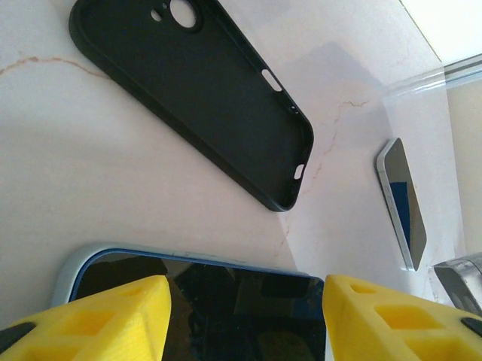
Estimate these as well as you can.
1. I want a half-size crop that excludes the phone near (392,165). Which half do I discard, right or left?
right
2. Which of the image's two halves, left or right, should you print if you want the phone out of the print?
left
